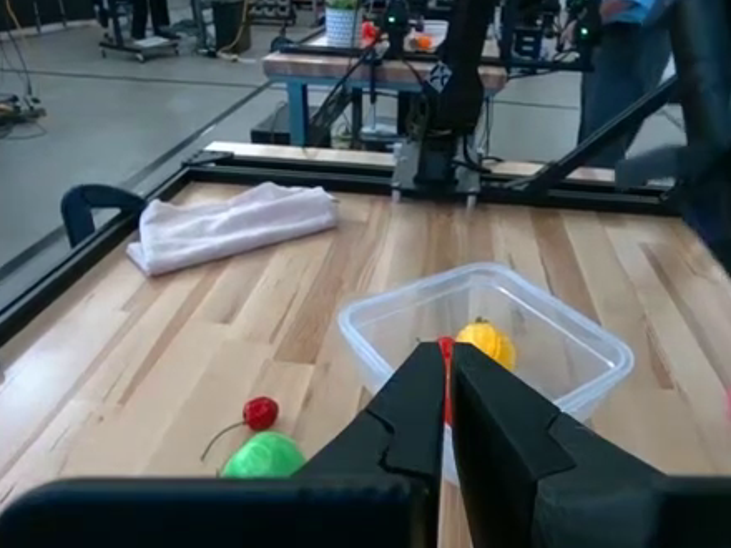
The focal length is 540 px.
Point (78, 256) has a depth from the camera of 60.0 cm.
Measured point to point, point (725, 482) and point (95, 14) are 714.3 cm apart.
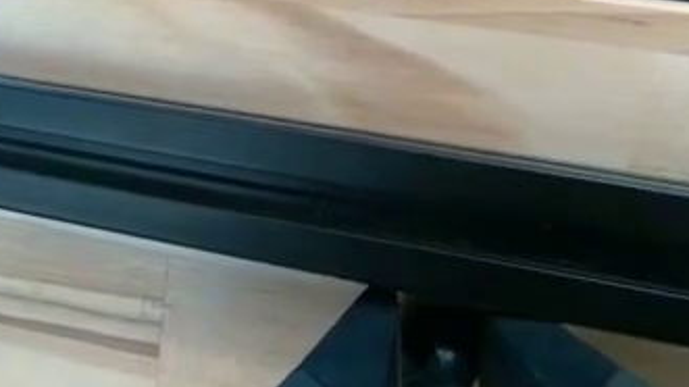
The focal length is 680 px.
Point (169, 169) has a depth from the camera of 10.4 cm.
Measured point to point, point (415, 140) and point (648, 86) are 3.1 cm apart.
